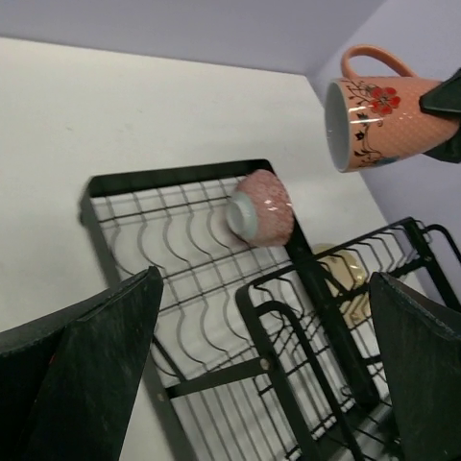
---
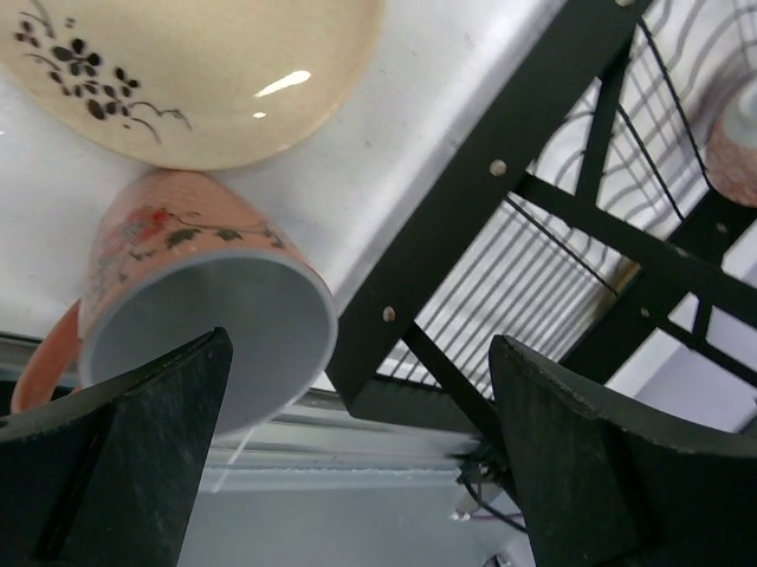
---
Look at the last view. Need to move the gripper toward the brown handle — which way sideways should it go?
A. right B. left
B
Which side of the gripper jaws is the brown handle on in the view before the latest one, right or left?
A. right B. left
A
